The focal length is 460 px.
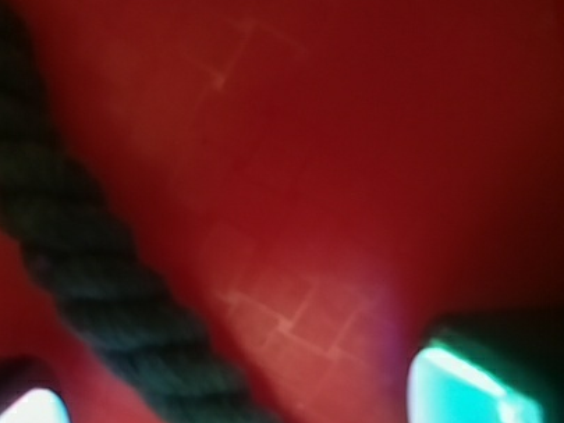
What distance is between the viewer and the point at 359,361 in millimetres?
76

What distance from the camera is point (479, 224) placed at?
74 millimetres

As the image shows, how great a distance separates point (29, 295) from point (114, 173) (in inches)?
0.97

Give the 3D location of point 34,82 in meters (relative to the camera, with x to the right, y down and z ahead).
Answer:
(-0.037, -0.019, 0.065)

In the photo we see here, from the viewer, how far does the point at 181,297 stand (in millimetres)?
73

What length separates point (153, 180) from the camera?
70 millimetres

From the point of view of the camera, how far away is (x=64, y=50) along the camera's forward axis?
0.219ft

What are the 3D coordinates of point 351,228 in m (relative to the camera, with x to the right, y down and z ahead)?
(0.011, 0.003, 0.073)

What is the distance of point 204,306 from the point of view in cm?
7.3

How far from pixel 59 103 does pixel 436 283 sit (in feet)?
0.21

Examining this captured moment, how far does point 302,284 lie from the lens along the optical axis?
0.07 meters

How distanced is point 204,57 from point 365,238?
0.122ft

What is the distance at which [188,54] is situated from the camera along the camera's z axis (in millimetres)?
68

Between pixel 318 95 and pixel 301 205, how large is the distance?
17 millimetres
